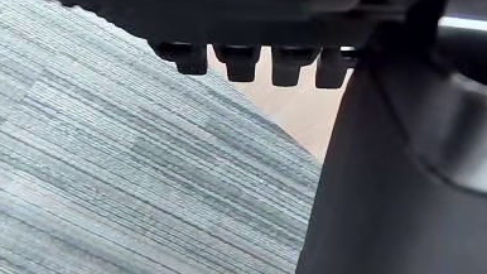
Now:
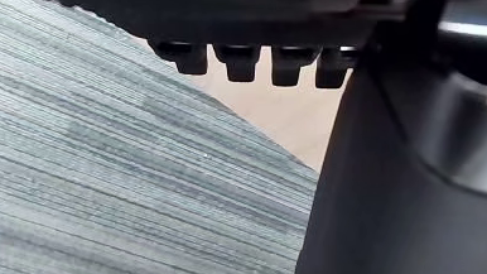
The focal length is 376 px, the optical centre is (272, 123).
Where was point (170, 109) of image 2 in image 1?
[231, 131]
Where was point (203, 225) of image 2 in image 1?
[253, 253]
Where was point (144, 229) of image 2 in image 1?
[195, 250]
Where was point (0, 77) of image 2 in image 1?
[78, 89]
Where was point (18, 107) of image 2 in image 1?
[91, 119]
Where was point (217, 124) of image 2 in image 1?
[275, 150]
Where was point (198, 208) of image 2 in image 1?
[250, 235]
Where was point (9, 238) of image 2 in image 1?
[69, 245]
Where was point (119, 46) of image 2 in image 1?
hidden
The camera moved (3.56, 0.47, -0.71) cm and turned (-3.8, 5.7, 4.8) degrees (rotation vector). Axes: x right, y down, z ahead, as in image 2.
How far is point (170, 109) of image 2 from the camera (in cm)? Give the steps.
Match in image 1: (231, 131)
Lens distortion: small
With the camera's turn undone = (231, 131) rotated by (3.8, -5.7, -4.8) degrees = (192, 111)
Disparity in x = 192 - 170 = 22 px
Pixels from centre = 192 - 272 = -80 px
Depth = (focal length * move right - pixels from centre * move ahead) / disparity = (376 * 3.56 - (-80) * (-0.71)) / 22 = (1338.56 - 56.8) / 22 = 1281.76 / 22 = 58.3 cm
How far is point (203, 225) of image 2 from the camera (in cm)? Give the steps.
Match in image 1: (253, 253)
Lens distortion: small
With the camera's turn undone = (253, 253) rotated by (3.8, -5.7, -4.8) degrees = (226, 229)
Disparity in x = 226 - 203 = 23 px
Pixels from centre = 226 - 272 = -46 px
Depth = (focal length * move right - pixels from centre * move ahead) / disparity = (376 * 3.56 - (-46) * (-0.71)) / 23 = (1338.56 - 32.66) / 23 = 1305.9 / 23 = 56.8 cm
